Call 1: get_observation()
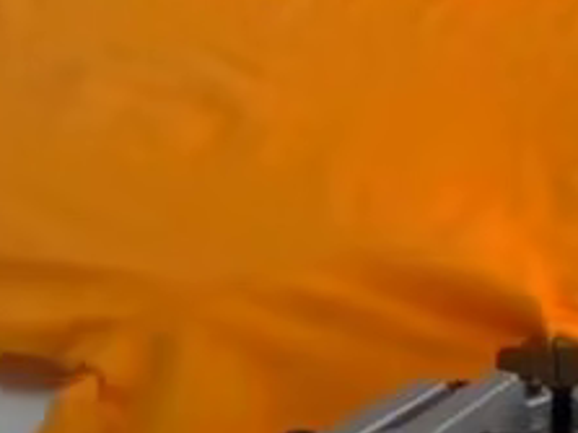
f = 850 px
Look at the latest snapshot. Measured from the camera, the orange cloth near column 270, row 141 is 40.3 centimeters away.
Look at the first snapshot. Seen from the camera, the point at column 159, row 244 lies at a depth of 35.0 centimeters.
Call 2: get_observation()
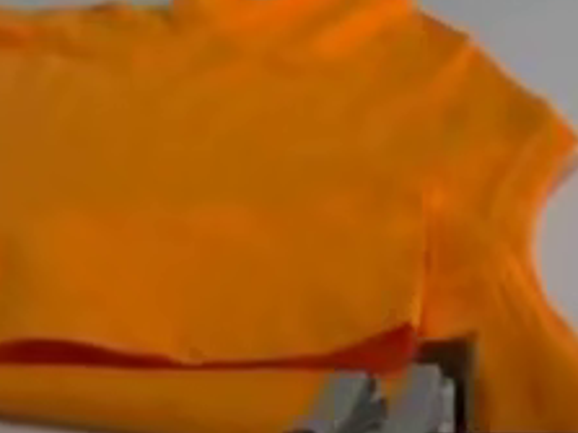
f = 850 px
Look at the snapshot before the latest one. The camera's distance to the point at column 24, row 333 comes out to 31.6 centimeters.
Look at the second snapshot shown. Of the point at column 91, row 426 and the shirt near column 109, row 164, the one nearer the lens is the point at column 91, row 426.
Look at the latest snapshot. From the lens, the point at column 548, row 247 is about 29.0 centimeters away.
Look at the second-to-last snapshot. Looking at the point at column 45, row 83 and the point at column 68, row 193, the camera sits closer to the point at column 68, row 193.
